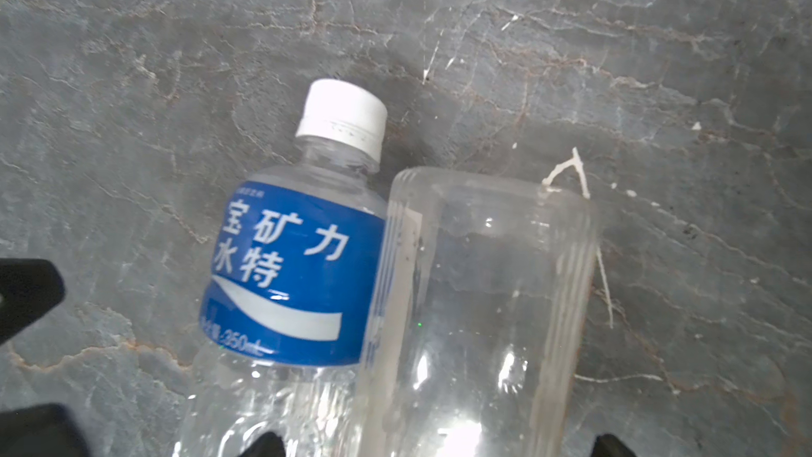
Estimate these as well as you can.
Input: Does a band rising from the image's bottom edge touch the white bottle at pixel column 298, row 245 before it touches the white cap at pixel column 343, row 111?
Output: yes
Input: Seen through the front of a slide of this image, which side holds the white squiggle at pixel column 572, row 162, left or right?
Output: right
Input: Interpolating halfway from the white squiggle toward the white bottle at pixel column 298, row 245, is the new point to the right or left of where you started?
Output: left
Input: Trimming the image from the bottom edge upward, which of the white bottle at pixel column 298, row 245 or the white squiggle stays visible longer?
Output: the white squiggle
